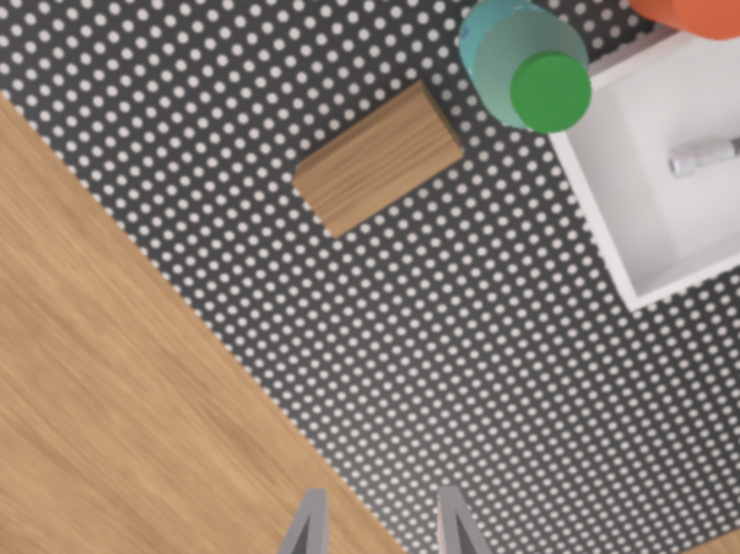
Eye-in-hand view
> Of the two, the block near x=377, y=160 and pixel x=16, y=496, which is closest to the camera?
The block near x=377, y=160 and pixel x=16, y=496 differ in depth, and the closer of them is the block near x=377, y=160.
> distance from camera to the tray near x=739, y=91?
The scene depth at the tray near x=739, y=91 is 42.4 cm.
> How far is pixel x=363, y=165 located from the tray near x=739, y=91?
The straight-line distance between pixel x=363, y=165 and the tray near x=739, y=91 is 22.7 cm.
> Please give distance of the block near x=377, y=160 from the bottle near x=526, y=64.
In the real scene, the block near x=377, y=160 and the bottle near x=526, y=64 are separated by 14.5 cm, point to point.
> is pixel x=275, y=149 nearer to camera compared to the bottle near x=526, y=64
Reply YES or NO.
NO.
> Less than 56 cm from the camera: is that where pixel x=409, y=52 is? Reply YES or NO.
YES.
> How much distance separates the camera from pixel x=250, y=91?
From the viewpoint of this photo, pixel x=250, y=91 is 43.8 cm away.
> What distance separates pixel x=363, y=165 from the camera?
Pixel x=363, y=165 appears at a camera distance of 41.4 cm.
